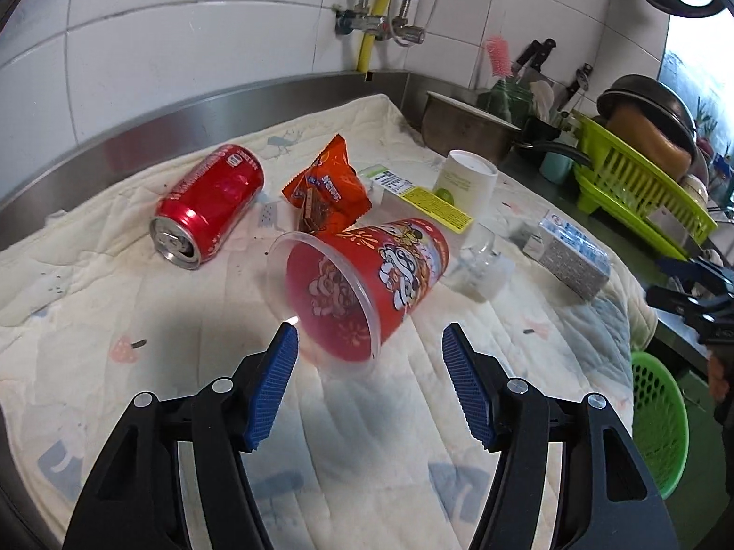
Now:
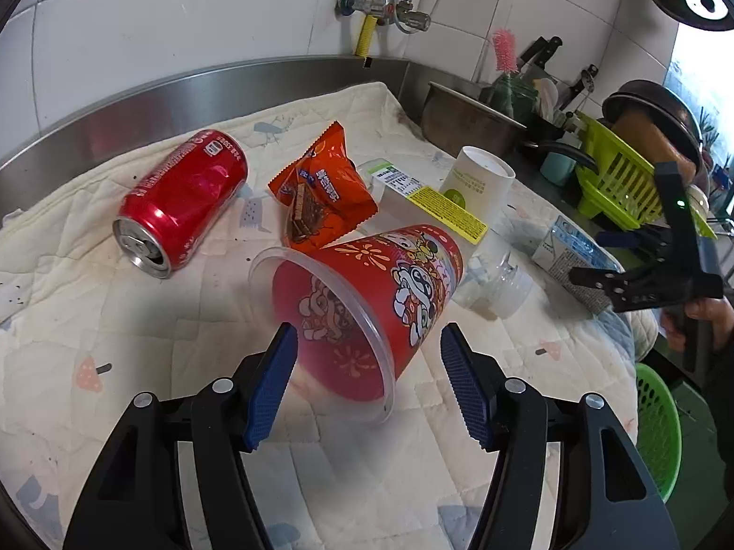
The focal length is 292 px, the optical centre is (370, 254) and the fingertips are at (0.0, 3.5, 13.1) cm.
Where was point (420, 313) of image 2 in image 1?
[403, 283]
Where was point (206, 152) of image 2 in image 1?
[228, 163]
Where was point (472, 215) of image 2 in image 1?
[458, 210]
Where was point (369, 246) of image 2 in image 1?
[362, 232]
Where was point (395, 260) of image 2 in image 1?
[382, 242]
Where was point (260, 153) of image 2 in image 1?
[274, 164]
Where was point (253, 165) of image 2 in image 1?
[268, 174]
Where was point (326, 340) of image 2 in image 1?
[332, 316]
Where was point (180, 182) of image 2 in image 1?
[208, 188]
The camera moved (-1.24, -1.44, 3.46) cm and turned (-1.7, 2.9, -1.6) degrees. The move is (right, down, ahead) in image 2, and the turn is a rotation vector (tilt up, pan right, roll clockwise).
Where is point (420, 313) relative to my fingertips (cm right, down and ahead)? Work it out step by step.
Match in image 1: (403, 283)
Lens distortion: small
Corrected for the turn = (403, 283) rotated by (1.7, -2.9, 1.6) degrees = (387, 275)
Shift in y = 275 - 313 = -38 px
Pixels from centre = 275 - 254 = 21 px
Depth = (focal length · move down - pixels from centre · move ahead) / shift = (292 · (-1.44) - 21 · 3.46) / (-38) = (-420.48 - 72.66) / (-38) = -493.14 / (-38) = 13.0 cm
Right of the camera = (x - centre x) · depth / focal length = (420 - 370) · 13.0 / 292 = 2.2 cm
Down from the camera = (y - centre y) · depth / focal length = (313 - 254) · 13.0 / 292 = 2.6 cm
From the fingertips = (right, down, depth) - fingertips = (2.2, 2.6, 13.0) - (0.0, 3.5, 13.1) = (2.2, -0.9, -0.1) cm
Between the fingers? maybe
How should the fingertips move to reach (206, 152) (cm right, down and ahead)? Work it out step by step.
Match in image 1: (228, 163)
Lens distortion: too large to triangulate
Depth ≈ 17.6 cm
Right of the camera ≈ -11.8 cm
Down from the camera ≈ -7.3 cm
From the fingertips = (right, down, depth) - fingertips = (-11.8, -7.3, 17.6) - (0.0, 3.5, 13.1) = (-11.8, -10.8, 4.5) cm
Between the fingers? no
